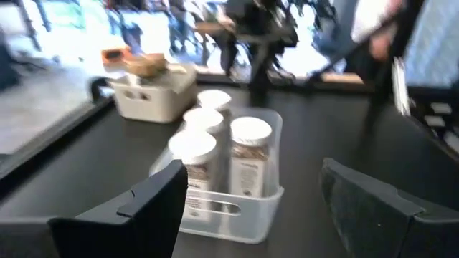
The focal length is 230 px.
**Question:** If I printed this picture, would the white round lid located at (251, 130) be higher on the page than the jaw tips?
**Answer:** Yes.

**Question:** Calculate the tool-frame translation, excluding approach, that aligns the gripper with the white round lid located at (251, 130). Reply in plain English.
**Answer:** Go 14 millimetres right and 41 millimetres down.

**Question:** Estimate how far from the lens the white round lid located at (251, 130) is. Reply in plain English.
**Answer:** Roughly 287 millimetres.

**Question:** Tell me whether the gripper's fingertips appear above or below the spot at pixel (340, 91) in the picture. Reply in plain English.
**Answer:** In the picture, the gripper's fingertips are below the spot at pixel (340, 91).

